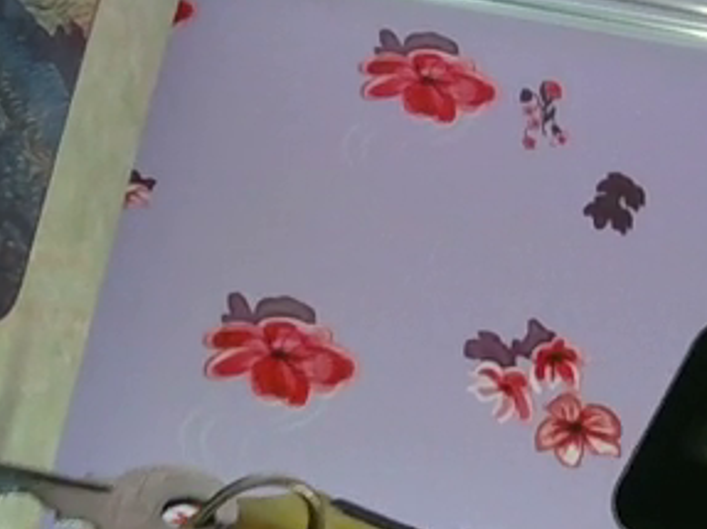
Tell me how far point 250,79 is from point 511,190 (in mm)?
244

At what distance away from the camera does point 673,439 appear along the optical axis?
0.163 meters

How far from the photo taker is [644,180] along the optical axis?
2.737 ft

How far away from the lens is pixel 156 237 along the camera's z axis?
2.587ft

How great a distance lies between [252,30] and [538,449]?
1.426 feet

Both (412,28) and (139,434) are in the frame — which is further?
(412,28)

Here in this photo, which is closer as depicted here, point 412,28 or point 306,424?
point 306,424

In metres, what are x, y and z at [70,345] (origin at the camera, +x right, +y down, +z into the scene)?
(-0.190, 0.055, 0.647)

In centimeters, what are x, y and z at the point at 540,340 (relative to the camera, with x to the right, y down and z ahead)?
(15.1, 6.2, 78.3)

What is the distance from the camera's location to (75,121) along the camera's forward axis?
57.5cm

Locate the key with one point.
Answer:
(28,485)

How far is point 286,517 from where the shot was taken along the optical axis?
11.2cm

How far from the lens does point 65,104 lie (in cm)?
29.4

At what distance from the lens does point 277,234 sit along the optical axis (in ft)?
2.615

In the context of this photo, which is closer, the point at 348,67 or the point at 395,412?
the point at 395,412

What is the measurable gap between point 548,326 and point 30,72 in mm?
589

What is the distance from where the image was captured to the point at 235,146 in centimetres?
82.1

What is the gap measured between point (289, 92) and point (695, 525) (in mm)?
721
